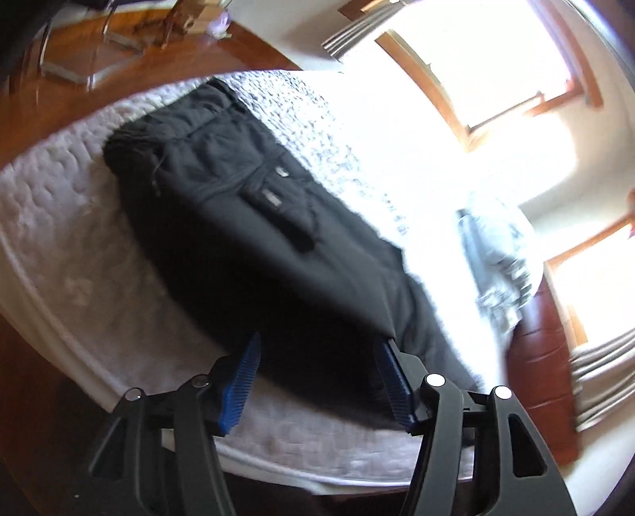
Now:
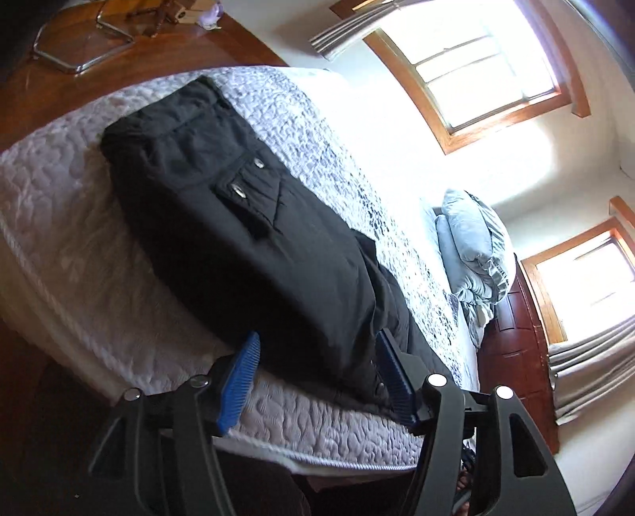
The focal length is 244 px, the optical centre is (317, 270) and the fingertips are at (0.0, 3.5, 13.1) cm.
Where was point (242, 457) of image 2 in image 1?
[266, 483]
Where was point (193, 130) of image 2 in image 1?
[208, 135]
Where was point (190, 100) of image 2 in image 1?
[202, 104]
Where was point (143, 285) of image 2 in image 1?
[156, 308]
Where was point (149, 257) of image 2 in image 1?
[162, 278]
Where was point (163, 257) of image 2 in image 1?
[178, 277]
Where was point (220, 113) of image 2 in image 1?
[235, 117]
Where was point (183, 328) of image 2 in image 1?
[201, 353]
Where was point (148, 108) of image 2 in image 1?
[156, 112]
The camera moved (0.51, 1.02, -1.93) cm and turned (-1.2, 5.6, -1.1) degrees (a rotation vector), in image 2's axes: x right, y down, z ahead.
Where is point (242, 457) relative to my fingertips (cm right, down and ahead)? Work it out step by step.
Same point in image 1: (266, 483)
Lens distortion: too large to triangulate
Depth by eye ≈ 16.0 cm
Right of the camera ≈ -6.5 cm
Down from the camera ≈ 16.4 cm
From the fingertips = (right, down, depth) − fingertips = (-6.5, 16.4, 16.0) − (0.0, 3.5, 13.1) = (-6.5, 12.9, 2.9) cm
Between the fingers? no
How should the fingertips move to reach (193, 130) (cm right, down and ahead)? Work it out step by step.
Same point in image 1: (208, 135)
Lens distortion: too large to triangulate
Depth by eye ≈ 15.0 cm
Right of the camera ≈ -9.7 cm
Down from the camera ≈ -11.0 cm
From the fingertips = (right, down, depth) − fingertips = (-9.7, -11.0, 15.0) − (0.0, 3.5, 13.1) = (-9.7, -14.5, 1.9) cm
Between the fingers? no
